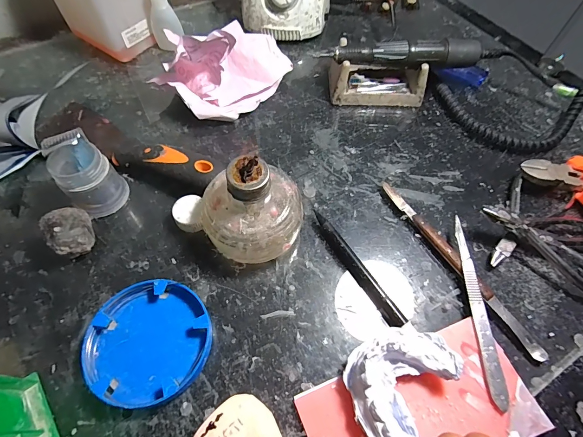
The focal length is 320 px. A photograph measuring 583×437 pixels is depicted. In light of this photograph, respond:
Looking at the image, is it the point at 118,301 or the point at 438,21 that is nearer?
the point at 118,301

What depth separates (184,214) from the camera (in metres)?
0.264

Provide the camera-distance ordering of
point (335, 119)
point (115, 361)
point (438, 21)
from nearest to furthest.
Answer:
1. point (115, 361)
2. point (335, 119)
3. point (438, 21)

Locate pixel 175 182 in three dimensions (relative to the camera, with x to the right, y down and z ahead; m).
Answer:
(-0.100, -0.031, 0.280)

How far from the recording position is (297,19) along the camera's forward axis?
1.268ft

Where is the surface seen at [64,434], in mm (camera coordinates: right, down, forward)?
(-139, 133, 199)

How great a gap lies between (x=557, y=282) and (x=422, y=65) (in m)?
0.233

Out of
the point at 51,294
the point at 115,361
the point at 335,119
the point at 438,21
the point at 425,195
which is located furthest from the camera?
the point at 438,21

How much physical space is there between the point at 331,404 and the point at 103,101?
36.4 cm

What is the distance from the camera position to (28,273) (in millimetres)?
252

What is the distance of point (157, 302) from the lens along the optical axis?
0.240 m

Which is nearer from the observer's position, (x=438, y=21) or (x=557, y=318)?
(x=557, y=318)

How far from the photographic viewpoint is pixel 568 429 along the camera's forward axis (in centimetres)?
21.2

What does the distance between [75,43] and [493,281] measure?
52.3cm

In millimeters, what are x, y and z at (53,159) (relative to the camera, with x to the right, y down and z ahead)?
(-179, -45, 244)

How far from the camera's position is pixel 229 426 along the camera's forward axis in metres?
0.183

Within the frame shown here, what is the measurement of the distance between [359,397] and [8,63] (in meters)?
0.500

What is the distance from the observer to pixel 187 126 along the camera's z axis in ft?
1.101

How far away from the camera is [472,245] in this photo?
0.904ft

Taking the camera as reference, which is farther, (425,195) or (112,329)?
(425,195)

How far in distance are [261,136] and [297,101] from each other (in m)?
0.066

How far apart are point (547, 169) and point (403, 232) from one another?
0.145 metres

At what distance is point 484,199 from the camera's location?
29.9 centimetres
